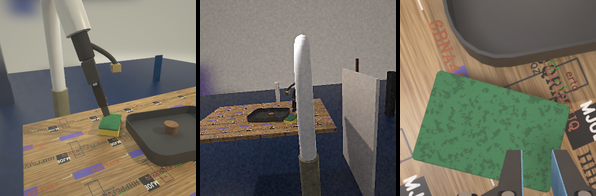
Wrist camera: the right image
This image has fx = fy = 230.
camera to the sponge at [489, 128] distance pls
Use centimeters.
Around 16.6 cm.
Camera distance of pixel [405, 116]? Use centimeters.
19.6 cm or so.
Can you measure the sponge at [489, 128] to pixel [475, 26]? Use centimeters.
About 8.7 cm apart.
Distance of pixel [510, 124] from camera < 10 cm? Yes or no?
No
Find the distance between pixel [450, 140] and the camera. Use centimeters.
That's 16.6 cm.
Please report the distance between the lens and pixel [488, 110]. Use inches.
The camera is 6.6 in from pixel [488, 110].
